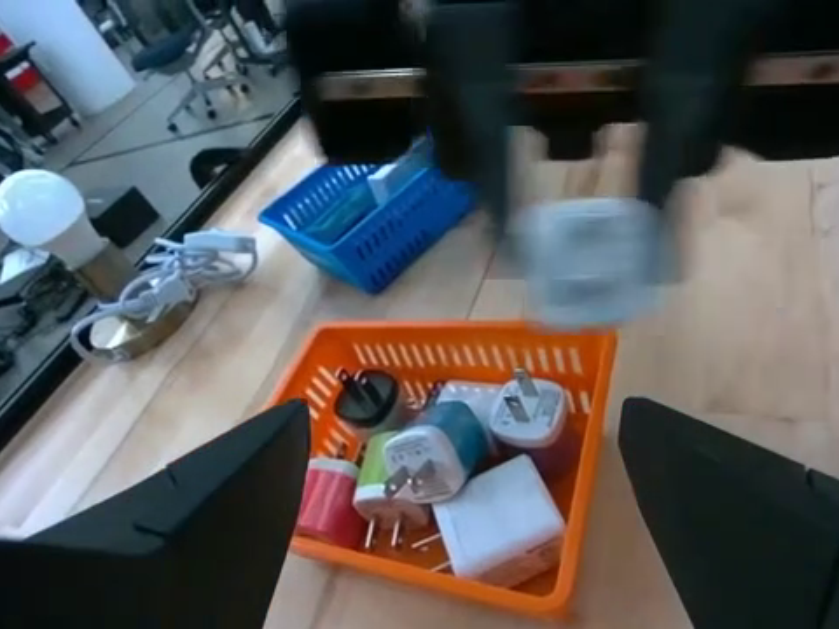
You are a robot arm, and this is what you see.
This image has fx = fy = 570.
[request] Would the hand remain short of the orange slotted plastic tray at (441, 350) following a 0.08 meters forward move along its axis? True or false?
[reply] true
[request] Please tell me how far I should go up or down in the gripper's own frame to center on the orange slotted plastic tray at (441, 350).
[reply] down by 0.048 meters
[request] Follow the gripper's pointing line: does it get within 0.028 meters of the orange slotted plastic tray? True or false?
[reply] false
